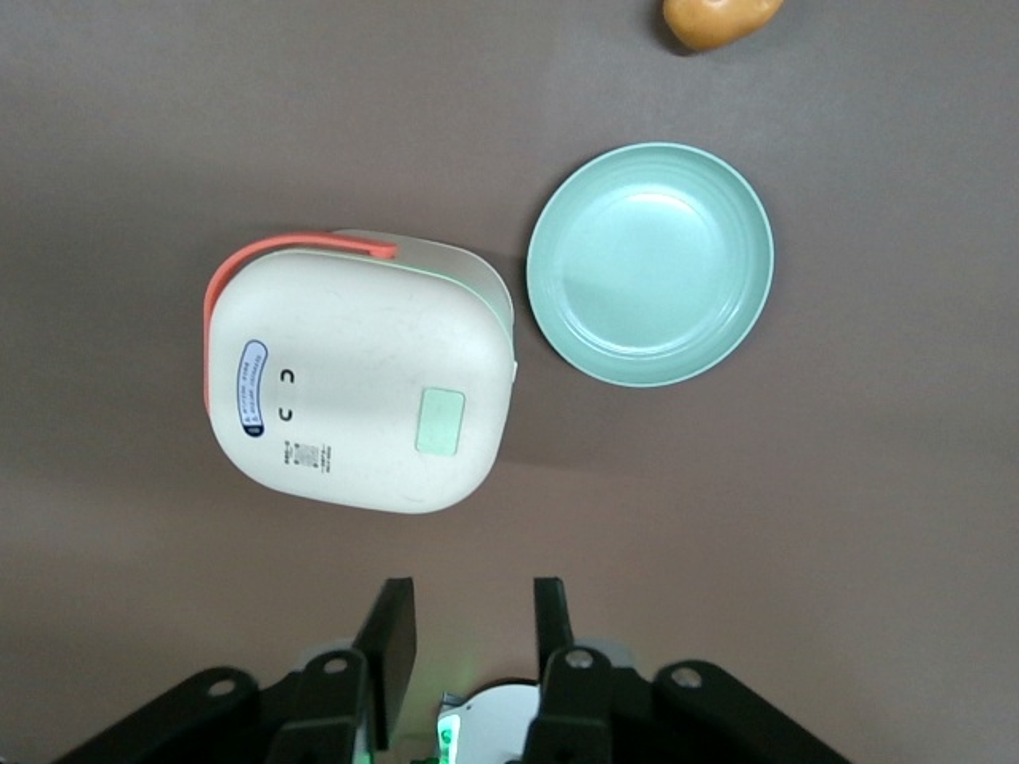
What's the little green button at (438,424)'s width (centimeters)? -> 2.5 centimeters
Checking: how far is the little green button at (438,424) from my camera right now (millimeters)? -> 372 millimeters
